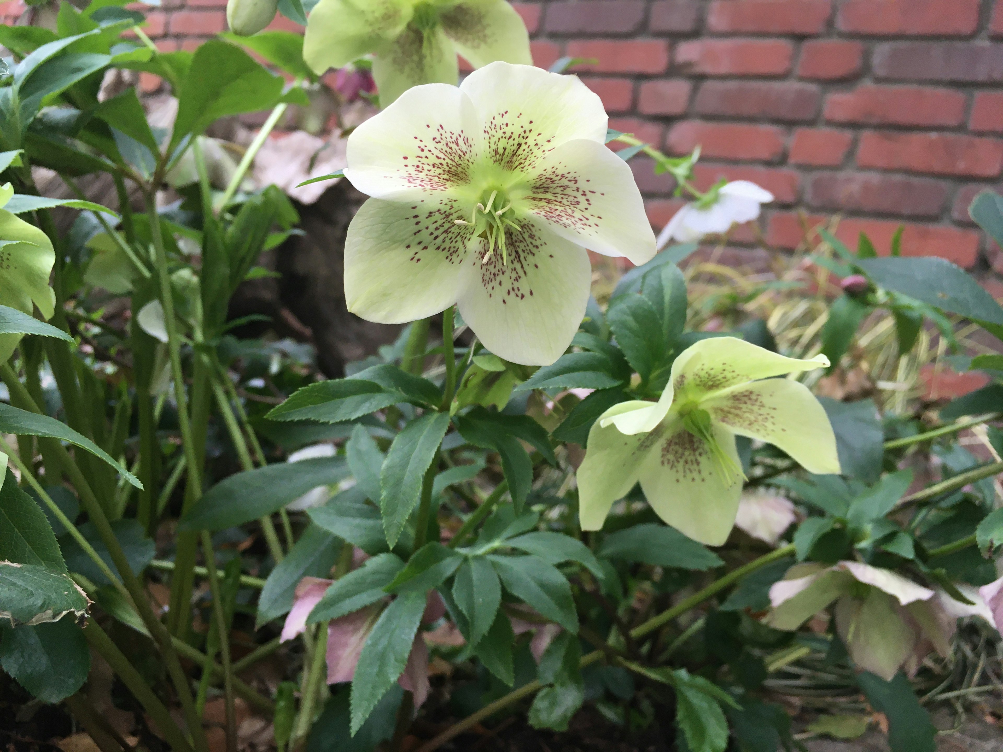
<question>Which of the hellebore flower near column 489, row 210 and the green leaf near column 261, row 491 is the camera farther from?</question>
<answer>The green leaf.</answer>
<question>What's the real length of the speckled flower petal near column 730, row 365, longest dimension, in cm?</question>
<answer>3.7 cm.</answer>
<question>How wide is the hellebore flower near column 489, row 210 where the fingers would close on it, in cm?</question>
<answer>6.5 cm.</answer>
